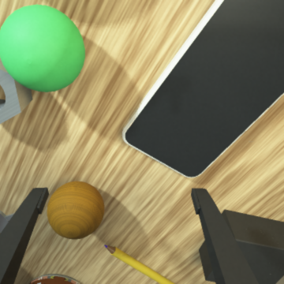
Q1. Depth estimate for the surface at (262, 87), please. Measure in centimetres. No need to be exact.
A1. 16

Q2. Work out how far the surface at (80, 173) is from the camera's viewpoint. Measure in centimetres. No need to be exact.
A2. 20

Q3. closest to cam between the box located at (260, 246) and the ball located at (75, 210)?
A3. ball

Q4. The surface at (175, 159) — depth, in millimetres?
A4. 189

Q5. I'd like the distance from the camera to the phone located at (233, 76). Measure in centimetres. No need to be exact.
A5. 16

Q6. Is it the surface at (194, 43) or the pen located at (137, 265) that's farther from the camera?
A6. pen located at (137, 265)

